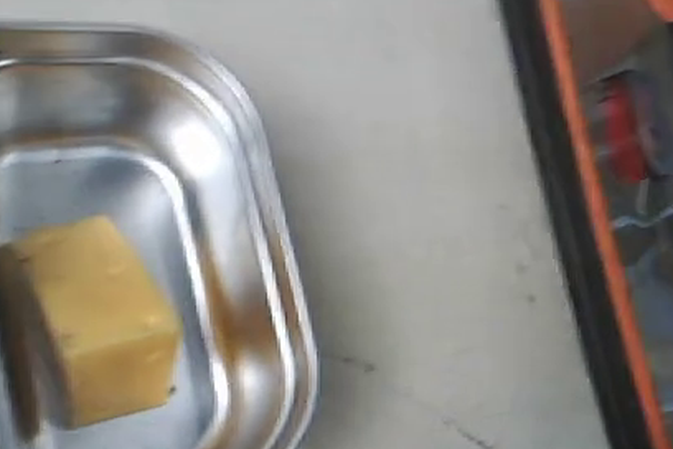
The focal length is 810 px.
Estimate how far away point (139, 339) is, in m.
0.258
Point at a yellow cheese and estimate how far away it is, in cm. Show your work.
Pixel: (109, 322)
Edge pixels: (70, 225), (139, 409)
Span in the image = sqrt((139 - 70)**2 + (409 - 225)**2) = 197 px
Physical span ~ 6.9 cm
Depth = focal length * physical span / span in the image = 810 * 6.9 / 197 = 28.4 cm
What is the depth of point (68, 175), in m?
0.298
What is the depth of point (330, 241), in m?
0.346
